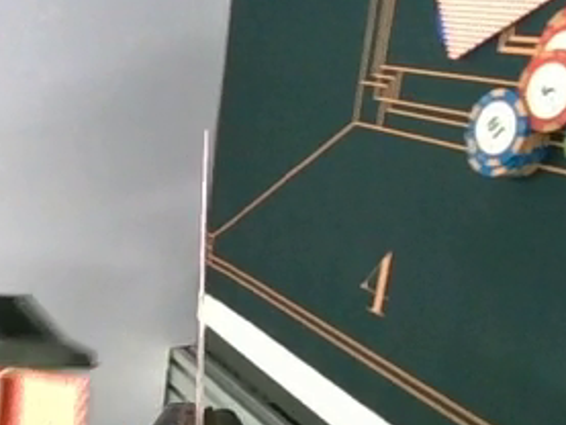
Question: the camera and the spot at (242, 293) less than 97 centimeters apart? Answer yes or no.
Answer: Yes.

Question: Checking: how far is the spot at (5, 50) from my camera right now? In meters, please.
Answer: Approximately 0.693 meters.

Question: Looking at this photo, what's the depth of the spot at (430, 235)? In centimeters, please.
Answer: I'd estimate 51.5 centimeters.

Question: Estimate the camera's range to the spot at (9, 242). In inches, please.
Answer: I'd say 28.7 inches.

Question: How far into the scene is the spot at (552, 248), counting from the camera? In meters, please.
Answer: Depth: 0.435 meters.

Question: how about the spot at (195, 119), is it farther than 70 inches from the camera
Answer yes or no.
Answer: No.

